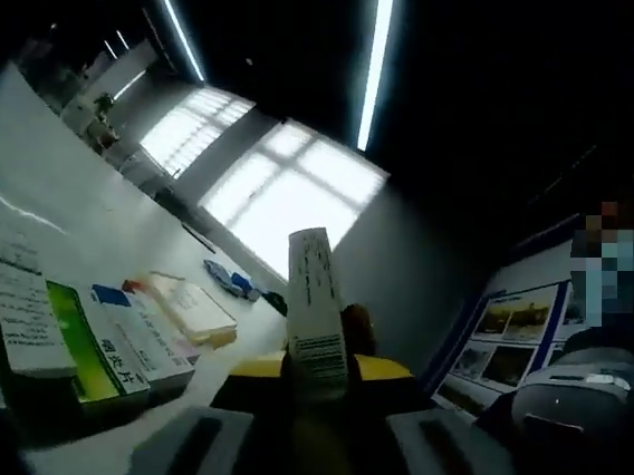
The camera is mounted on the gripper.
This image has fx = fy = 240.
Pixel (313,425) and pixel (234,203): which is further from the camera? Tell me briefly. Comparing how far pixel (313,425) and pixel (234,203) are from the camera, the farther is pixel (234,203).
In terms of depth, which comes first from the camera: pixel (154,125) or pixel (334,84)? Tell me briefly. Of pixel (154,125) and pixel (334,84), the camera is closer to pixel (334,84).
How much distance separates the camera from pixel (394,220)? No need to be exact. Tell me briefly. In this image, the depth of pixel (394,220) is roughly 2.7 m.
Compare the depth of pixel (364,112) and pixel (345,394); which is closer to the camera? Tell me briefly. Between pixel (364,112) and pixel (345,394), the lens is nearest to pixel (345,394).
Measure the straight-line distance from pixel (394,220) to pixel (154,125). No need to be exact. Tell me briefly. A string stretched from pixel (394,220) to pixel (154,125) would measure 4.9 m.
